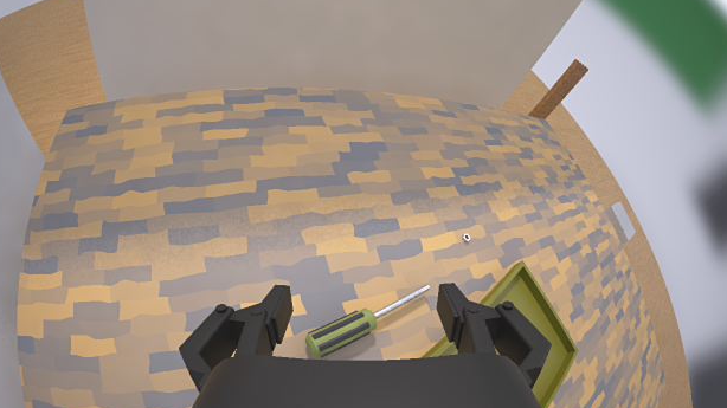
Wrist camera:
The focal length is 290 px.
Please report the distance between the lens and the screwdriver located at (351, 326). Answer in a sentence.
Answer: The camera's distance to the screwdriver located at (351, 326) comes out to 0.231 m.
Compute the depth of the surface at (520, 161) in camera coordinates. Answer in a sentence.
Answer: The surface at (520, 161) has a depth from the camera of 0.521 m.
The surface at (238, 75) is how far from the camera? Answer in a sentence.
Answer: The distance between the lens and the surface at (238, 75) is 0.513 m.
What's the camera-distance offset of the surface at (163, 117) beyond the surface at (108, 343)? Answer in a sentence.
Answer: The surface at (163, 117) is farther from the camera than the surface at (108, 343) by 0.143 m.
